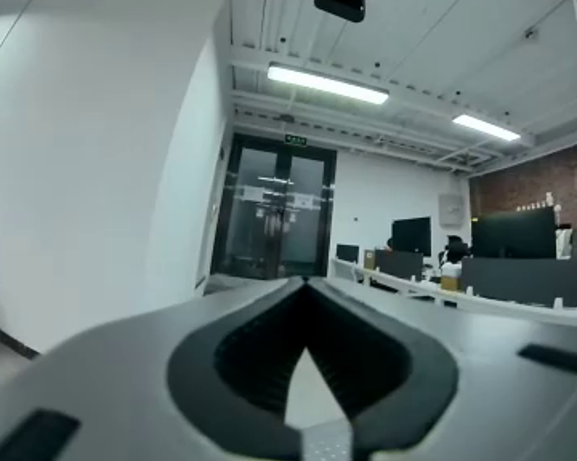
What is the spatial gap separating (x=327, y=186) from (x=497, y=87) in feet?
9.560

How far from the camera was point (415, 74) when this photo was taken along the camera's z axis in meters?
1.965

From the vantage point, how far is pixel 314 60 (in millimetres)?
2022

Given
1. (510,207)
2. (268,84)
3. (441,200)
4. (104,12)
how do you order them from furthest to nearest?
(441,200) → (510,207) → (268,84) → (104,12)

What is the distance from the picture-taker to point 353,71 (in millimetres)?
2105

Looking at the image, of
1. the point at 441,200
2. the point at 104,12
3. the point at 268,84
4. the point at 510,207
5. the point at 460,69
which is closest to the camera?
the point at 104,12

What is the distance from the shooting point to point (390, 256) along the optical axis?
7.456ft

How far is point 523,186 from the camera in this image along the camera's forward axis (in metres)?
3.153

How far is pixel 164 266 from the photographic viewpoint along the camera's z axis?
150.4 cm

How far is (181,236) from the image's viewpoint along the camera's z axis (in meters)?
1.806

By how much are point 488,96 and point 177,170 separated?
3.398 m

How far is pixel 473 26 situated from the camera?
1165 mm

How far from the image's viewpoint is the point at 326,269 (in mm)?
4090

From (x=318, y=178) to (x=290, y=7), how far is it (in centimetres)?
282.9

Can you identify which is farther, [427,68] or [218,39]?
[427,68]

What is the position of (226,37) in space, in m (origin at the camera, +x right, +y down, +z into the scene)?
(-0.588, -1.636, 1.637)

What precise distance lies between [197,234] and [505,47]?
3456mm

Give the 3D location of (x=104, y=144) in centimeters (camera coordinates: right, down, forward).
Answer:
(-103.7, -41.1, 113.0)

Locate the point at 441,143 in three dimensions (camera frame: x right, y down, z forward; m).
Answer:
(2.416, -1.261, 3.182)

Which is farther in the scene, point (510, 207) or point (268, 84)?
point (510, 207)

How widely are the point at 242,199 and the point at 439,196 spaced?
148.92 inches

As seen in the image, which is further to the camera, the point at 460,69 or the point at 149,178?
the point at 460,69

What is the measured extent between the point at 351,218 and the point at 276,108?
2.206 m
